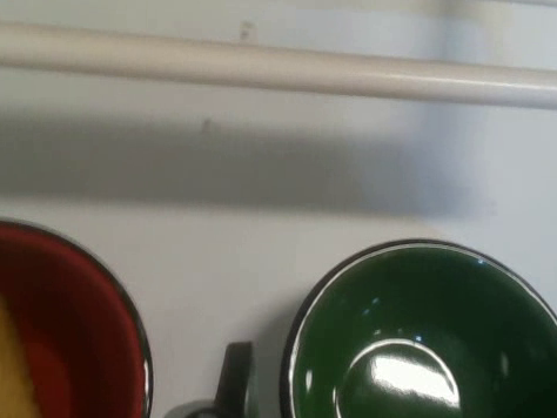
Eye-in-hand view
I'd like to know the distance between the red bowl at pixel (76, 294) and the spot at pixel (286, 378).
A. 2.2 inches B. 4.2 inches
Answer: B
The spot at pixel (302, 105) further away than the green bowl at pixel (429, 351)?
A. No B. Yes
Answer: B
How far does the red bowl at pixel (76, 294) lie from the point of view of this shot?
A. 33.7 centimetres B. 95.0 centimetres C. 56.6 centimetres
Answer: A
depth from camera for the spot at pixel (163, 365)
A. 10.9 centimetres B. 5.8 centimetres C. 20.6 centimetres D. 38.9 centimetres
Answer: D
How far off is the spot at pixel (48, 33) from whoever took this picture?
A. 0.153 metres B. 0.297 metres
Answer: B
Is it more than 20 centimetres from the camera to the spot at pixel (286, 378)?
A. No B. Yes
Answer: B
